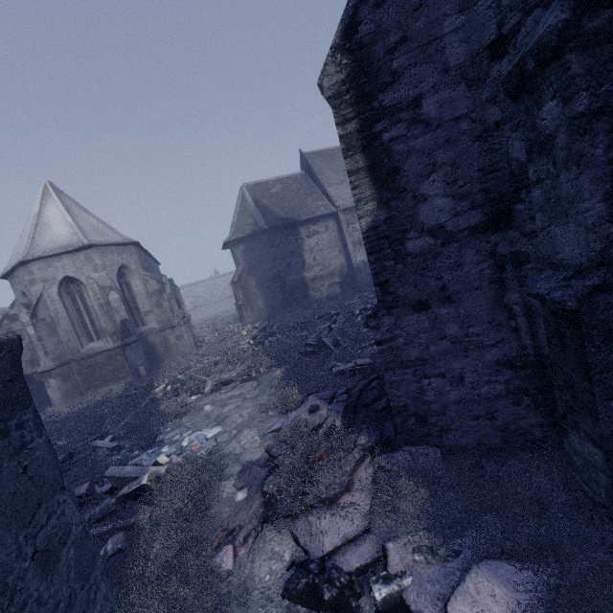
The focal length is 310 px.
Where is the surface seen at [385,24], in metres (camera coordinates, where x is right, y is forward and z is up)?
(0.80, 3.09, 2.85)

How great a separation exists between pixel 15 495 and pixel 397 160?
4631 mm

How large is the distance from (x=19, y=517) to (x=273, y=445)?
3949 millimetres

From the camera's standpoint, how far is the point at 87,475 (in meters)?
6.32

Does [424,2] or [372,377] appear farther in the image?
[372,377]

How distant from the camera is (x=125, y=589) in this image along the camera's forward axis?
11.1 feet

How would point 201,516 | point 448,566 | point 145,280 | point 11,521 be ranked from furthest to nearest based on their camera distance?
point 145,280 → point 201,516 → point 448,566 → point 11,521

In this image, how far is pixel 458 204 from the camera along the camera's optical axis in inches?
128

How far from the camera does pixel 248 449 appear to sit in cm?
605

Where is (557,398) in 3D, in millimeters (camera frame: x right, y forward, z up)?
(2445, 2980, -899)

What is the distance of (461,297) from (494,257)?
0.53m

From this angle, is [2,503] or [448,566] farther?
[448,566]

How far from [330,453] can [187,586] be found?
214 centimetres

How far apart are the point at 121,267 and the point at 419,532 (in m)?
18.7

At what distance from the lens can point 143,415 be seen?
977 cm

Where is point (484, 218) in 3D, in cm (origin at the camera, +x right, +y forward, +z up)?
(186, 321, 92)

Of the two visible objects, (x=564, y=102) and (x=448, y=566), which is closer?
(x=564, y=102)

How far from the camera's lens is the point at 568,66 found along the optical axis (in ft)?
6.81

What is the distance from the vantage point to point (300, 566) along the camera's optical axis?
3186mm

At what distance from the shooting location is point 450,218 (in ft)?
10.8

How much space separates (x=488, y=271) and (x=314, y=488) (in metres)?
3.30

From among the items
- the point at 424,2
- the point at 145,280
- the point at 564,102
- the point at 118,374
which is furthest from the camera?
the point at 145,280

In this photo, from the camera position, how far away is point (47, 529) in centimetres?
260
